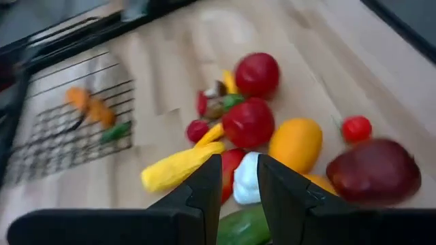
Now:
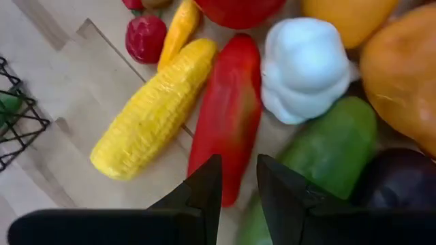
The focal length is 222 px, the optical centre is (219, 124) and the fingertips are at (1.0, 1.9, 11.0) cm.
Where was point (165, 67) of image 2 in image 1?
[198, 147]
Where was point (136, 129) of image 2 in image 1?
[168, 169]
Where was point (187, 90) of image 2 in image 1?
[200, 162]
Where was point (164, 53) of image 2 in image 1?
[201, 140]
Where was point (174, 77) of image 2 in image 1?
[197, 154]
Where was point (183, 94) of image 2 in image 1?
[197, 163]
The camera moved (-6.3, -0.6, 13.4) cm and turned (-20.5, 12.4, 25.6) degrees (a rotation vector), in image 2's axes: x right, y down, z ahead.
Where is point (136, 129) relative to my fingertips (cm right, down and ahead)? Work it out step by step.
Match in image 1: (168, 169)
Lens distortion: small
Corrected for the turn = (168, 169) rotated by (20.5, -12.4, -25.6) degrees = (126, 121)
Parallax in x = 126 − 136 = -10 px
Pixels from centre = 126 − 219 = -93 px
Depth = (focal length × move right − pixels from centre × move ahead) ÷ parallax = (222 × (-6.3) − (-93) × 13.4) ÷ (-10) = (-1398.6 − (-1246.2)) ÷ (-10) = -152.4 ÷ (-10) = 15.2 cm
Right of the camera = (x − centre x) × depth ÷ focal length = (136 − 219) × 15.2 ÷ 222 = -5.7 cm
Down from the camera = (y − centre y) × depth ÷ focal length = (129 − 124) × 15.2 ÷ 222 = 0.3 cm
Offset = (right, down, depth) − fingertips = (-5.7, 0.3, 15.2) − (1.0, 1.9, 11.0) = (-6.7, -1.6, 4.2) cm
Between the fingers? no
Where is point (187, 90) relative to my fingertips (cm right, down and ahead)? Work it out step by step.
Match in image 1: (200, 162)
Lens distortion: small
Corrected for the turn = (200, 162) rotated by (20.5, -12.4, -25.6) degrees = (152, 100)
Parallax in x = 152 − 187 = -35 px
Pixels from centre = 152 − 219 = -67 px
Depth = (focal length × move right − pixels from centre × move ahead) ÷ parallax = (222 × (-6.3) − (-67) × 13.4) ÷ (-35) = (-1398.6 − (-897.8)) ÷ (-35) = -500.8 ÷ (-35) = 14.3 cm
Right of the camera = (x − centre x) × depth ÷ focal length = (187 − 219) × 14.3 ÷ 222 = -2.1 cm
Down from the camera = (y − centre y) × depth ÷ focal length = (90 − 124) × 14.3 ÷ 222 = -2.2 cm
Offset = (right, down, depth) − fingertips = (-2.1, -2.2, 14.3) − (1.0, 1.9, 11.0) = (-3.1, -4.1, 3.3) cm
Between the fingers? no
